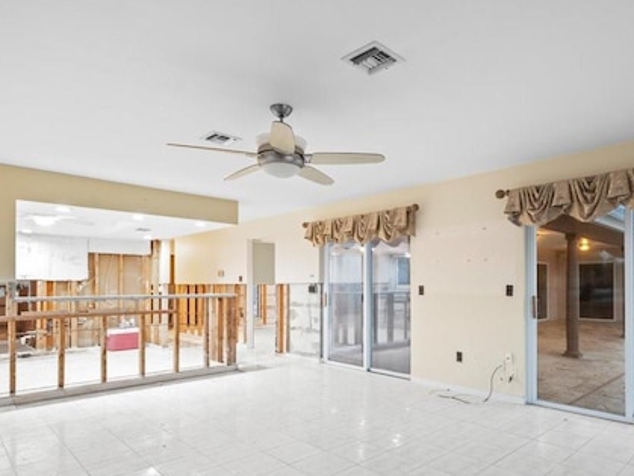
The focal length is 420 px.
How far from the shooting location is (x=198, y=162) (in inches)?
188

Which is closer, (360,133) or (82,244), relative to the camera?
(360,133)

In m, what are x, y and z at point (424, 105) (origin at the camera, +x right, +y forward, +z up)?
(0.81, 3.06, 0.96)

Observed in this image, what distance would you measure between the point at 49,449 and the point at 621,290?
5.21 m

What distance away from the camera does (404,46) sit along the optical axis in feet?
7.70

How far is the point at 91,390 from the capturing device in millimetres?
5311

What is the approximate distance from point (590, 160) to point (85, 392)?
20.2ft

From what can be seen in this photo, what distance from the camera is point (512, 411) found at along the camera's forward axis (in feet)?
12.7

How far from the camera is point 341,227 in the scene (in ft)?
20.6

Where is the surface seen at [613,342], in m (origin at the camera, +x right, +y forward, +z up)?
(3.00, 3.75, -1.05)

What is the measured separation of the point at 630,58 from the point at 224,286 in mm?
8214

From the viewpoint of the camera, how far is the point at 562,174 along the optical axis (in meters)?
3.98

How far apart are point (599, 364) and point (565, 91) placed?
3457 mm

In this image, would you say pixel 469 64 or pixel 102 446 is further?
pixel 102 446

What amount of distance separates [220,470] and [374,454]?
3.65 feet

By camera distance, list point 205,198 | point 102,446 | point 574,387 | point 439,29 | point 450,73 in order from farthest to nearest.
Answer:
point 205,198 > point 574,387 > point 102,446 > point 450,73 > point 439,29

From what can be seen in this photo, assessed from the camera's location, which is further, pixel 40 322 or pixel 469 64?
pixel 40 322

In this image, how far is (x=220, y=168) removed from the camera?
16.4 ft

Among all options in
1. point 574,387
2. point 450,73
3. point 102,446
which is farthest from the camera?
point 574,387

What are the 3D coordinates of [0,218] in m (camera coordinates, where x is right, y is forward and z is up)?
(-3.33, 5.09, 0.17)

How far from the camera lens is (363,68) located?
260 centimetres

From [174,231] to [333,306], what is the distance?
3673mm

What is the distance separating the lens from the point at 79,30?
8.07 ft
